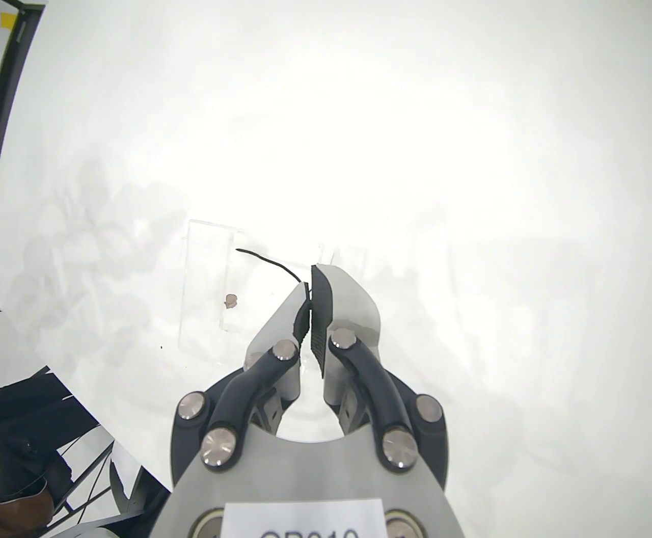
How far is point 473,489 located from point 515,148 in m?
0.236

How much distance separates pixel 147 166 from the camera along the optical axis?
8.64 inches

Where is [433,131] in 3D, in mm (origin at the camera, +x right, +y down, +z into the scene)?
(74, -83, 157)

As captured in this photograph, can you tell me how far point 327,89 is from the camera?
173 millimetres

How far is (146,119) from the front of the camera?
217mm

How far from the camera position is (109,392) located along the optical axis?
0.259m

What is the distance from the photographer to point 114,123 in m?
0.227

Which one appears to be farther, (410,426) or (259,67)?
(259,67)

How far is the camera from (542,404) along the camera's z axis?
0.487 feet

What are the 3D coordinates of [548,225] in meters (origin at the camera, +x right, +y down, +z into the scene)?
(0.141, -0.021, 0.143)

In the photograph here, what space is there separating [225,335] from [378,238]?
15.0 cm

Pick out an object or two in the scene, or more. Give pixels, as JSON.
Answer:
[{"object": "clear plastic plate", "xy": [206, 265]}, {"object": "thin black zip tie", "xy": [277, 264]}]

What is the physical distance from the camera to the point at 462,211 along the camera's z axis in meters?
0.155

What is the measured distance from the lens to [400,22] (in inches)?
6.19

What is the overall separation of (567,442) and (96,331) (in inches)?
16.79

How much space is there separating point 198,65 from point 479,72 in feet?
0.708

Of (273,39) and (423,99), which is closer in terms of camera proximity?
(423,99)

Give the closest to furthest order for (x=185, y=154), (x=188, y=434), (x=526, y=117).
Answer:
(x=188, y=434)
(x=526, y=117)
(x=185, y=154)
